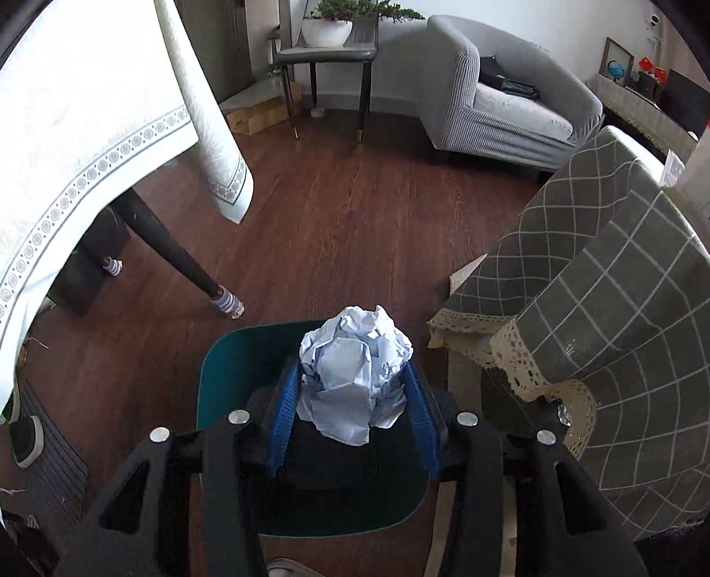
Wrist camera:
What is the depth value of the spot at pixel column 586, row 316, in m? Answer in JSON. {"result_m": 0.152}
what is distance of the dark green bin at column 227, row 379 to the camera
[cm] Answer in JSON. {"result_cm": 29.8}
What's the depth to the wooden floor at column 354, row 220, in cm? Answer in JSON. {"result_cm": 80.7}
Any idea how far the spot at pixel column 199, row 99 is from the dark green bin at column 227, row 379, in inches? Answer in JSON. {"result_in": 13.2}
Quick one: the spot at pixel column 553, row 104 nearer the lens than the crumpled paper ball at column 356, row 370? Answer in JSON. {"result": false}
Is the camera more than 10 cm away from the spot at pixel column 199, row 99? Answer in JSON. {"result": true}
